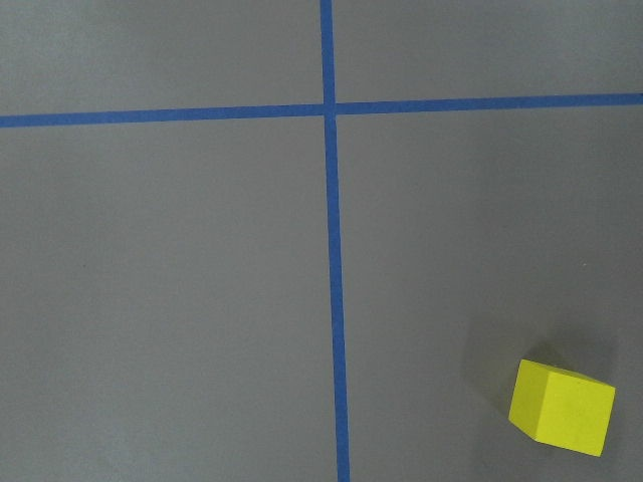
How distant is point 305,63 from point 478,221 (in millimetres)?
198

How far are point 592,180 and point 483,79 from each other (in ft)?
0.41

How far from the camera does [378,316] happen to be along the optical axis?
38.8 cm

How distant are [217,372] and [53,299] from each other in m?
0.15

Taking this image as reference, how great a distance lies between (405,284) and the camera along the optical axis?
389 mm

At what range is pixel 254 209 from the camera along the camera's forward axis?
1.287 ft

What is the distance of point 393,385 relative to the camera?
385 mm

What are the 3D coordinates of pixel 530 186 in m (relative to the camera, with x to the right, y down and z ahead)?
(0.176, -0.048, 0.393)

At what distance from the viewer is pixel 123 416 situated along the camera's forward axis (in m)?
0.38

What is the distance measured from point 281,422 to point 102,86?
1.053 feet

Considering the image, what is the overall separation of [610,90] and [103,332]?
1.554ft

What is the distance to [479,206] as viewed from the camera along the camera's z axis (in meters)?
0.39

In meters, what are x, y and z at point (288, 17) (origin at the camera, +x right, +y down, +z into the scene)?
(-0.028, -0.194, 0.400)

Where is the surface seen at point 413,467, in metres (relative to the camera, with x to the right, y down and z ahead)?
(0.075, 0.184, 0.382)

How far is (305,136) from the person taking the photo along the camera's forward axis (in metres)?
0.40

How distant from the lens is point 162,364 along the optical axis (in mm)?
386

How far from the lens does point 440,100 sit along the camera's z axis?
397mm

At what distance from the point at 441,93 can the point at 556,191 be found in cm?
12.7
